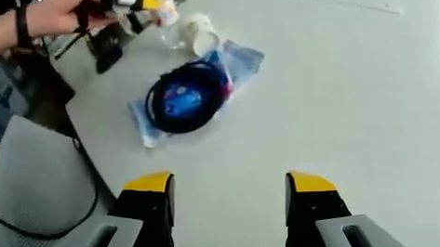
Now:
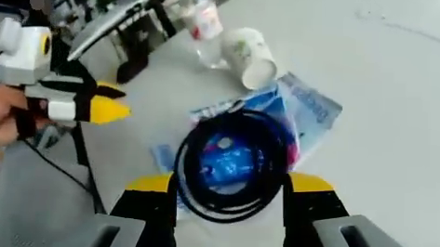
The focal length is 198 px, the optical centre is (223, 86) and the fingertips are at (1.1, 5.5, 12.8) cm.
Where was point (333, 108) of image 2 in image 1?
[257, 56]
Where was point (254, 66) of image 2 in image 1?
[201, 37]
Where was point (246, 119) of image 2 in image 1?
[194, 69]
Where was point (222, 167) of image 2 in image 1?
[180, 104]
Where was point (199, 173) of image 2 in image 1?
[164, 112]
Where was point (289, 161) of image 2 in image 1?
[224, 91]
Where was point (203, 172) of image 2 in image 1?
[167, 110]
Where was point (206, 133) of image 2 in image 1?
[166, 83]
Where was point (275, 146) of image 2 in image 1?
[215, 85]
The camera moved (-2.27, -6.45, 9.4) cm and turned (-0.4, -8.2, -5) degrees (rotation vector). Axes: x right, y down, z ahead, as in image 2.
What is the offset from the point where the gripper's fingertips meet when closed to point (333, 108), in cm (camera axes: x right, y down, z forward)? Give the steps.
Same point in image 1: (257, 56)
Lens distortion: too large to triangulate
Depth by eye ≈ 18.9 cm
Right of the camera ≈ 11.9 cm
Down from the camera ≈ 2.3 cm
From the fingertips = (right, down, depth) - fingertips = (11.9, 2.3, 18.9) - (1.1, 5.5, 12.8) = (10.8, -3.2, 6.1) cm
Between the fingers? no
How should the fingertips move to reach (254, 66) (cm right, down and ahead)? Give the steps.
Same point in image 1: (201, 37)
Lens distortion: small
With the camera's turn undone = (201, 37) rotated by (0.4, 8.2, 5) degrees = (234, 35)
Parallax in y = 35 - 66 = -31 px
Pixels from centre = 35 - 86 = -51 px
Depth = (focal length × move down - pixels from centre × move ahead) / parallax = (198 × (-6.45) - (-51) × 9.4) / (-31) = (-1277.1 - (-479.4)) / (-31) = -797.7 / (-31) = 25.7 cm
Right of the camera ≈ 4.2 cm
Down from the camera ≈ -2.7 cm
From the fingertips = (right, down, depth) - fingertips = (4.2, -2.7, 25.7) - (1.1, 5.5, 12.8) = (3.1, -8.2, 12.9) cm
Between the fingers? no
